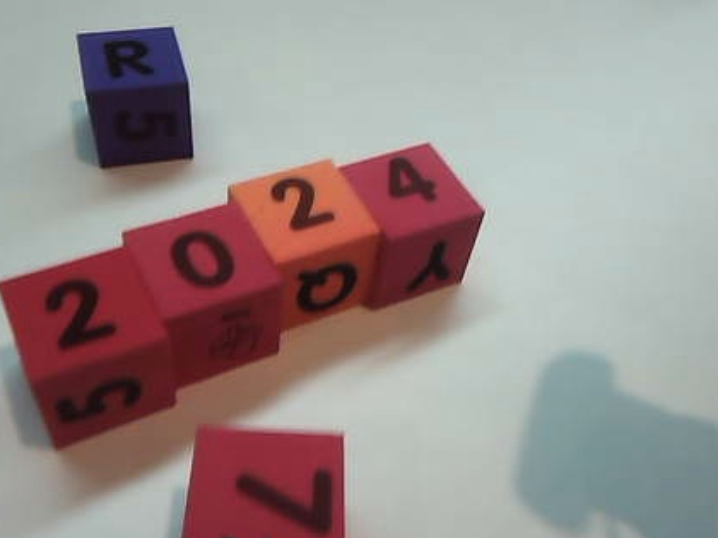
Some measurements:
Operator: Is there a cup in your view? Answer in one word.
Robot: No
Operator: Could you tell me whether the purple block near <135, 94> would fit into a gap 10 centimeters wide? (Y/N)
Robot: Y.
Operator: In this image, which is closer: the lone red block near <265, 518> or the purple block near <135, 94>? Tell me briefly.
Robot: the lone red block
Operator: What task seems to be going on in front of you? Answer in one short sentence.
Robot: Blocks are being lined up in a row to spell out 2024.
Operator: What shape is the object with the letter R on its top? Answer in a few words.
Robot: A cube
